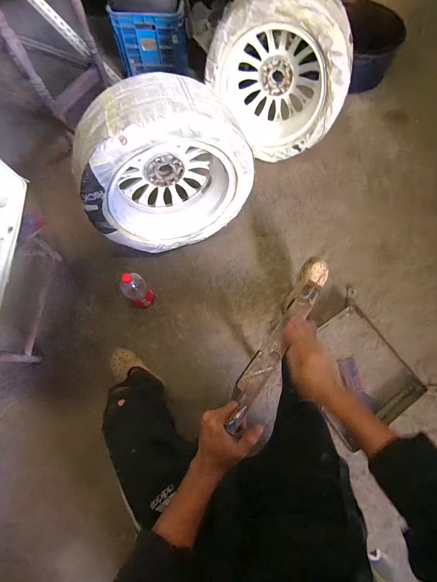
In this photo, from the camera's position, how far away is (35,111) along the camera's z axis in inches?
51.33

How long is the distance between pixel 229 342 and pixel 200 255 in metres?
0.419

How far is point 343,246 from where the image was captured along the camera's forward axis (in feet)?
3.945

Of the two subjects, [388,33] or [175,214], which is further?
[388,33]

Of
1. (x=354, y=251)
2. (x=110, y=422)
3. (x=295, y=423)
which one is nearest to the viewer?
(x=110, y=422)

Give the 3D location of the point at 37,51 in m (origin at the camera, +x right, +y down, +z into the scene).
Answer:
(-1.013, -1.349, 1.407)

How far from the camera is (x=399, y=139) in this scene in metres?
1.581

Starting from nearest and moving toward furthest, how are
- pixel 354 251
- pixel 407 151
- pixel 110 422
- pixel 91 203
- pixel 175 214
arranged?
pixel 110 422, pixel 91 203, pixel 175 214, pixel 354 251, pixel 407 151

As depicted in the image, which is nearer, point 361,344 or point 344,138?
point 361,344

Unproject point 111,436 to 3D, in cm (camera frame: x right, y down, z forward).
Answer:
(-20.6, 28.2, 48.4)

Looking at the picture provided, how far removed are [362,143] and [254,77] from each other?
28.42 inches

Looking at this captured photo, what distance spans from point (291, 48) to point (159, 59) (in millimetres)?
855

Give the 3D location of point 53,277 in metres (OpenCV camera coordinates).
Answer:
(-0.699, -0.056, 1.060)

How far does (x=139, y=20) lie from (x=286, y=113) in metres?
0.947

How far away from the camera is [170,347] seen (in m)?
1.054

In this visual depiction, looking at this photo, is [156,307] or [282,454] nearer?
[282,454]

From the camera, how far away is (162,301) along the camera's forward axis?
111.0 cm

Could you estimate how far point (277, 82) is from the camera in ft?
3.933

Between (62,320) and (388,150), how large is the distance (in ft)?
6.199

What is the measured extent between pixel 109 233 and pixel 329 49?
103.9 cm

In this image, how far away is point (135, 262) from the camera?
1.161m

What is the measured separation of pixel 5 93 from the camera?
151.3cm

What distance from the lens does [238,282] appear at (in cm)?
113.4
